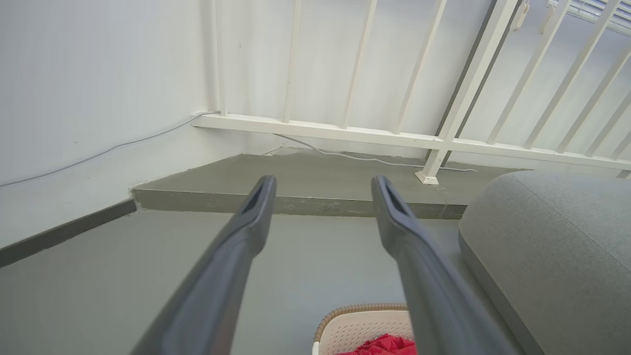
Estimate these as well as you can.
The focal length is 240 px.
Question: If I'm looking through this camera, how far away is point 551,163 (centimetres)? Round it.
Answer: roughly 100 cm

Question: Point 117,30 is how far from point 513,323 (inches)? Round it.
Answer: roughly 41 in

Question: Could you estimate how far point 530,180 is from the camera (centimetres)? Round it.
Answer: roughly 54 cm

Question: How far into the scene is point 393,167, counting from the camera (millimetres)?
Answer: roughly 1000 mm

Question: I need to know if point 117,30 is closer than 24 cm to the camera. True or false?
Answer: false

